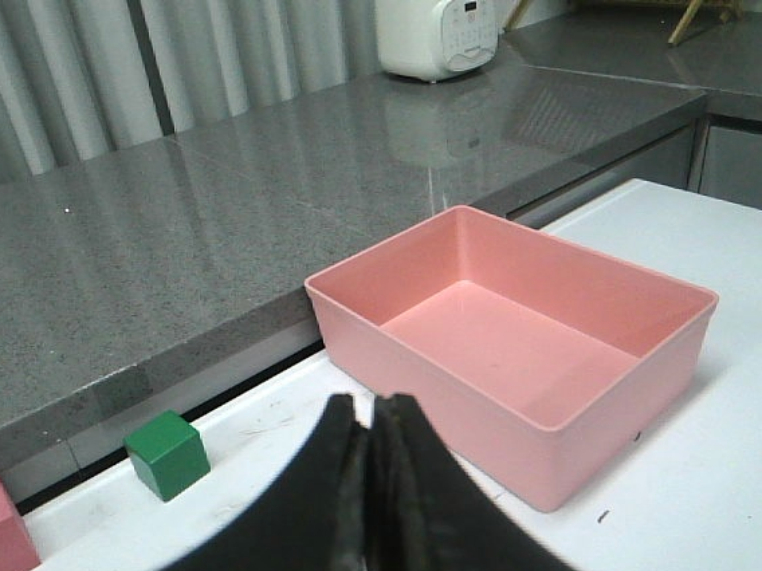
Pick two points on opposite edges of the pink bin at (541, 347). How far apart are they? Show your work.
Real size ≈ 32.1 cm
Edges: (393, 236), (650, 418)
Size in the image = √((650 - 393)² + (418 - 236)²) = 315 px
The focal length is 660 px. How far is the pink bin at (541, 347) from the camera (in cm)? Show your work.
Depth = focal length · real size / size in the image = 660 · 32.1 / 315 = 67.3 cm
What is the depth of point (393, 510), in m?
0.094
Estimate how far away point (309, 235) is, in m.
0.781
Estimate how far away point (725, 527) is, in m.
0.496
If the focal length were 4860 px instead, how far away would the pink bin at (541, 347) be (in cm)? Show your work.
Depth = focal length · real size / size in the image = 4860 · 32.1 / 315 = 495.3 cm
